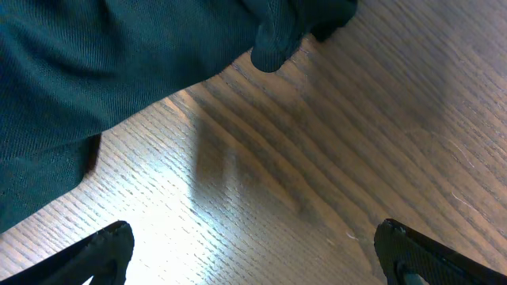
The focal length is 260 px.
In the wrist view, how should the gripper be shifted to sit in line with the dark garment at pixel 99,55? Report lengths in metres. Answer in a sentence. 0.074 m left and 0.056 m up should do it.
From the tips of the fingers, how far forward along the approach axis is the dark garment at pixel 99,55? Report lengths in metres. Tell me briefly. The dark garment at pixel 99,55: 0.058 m.
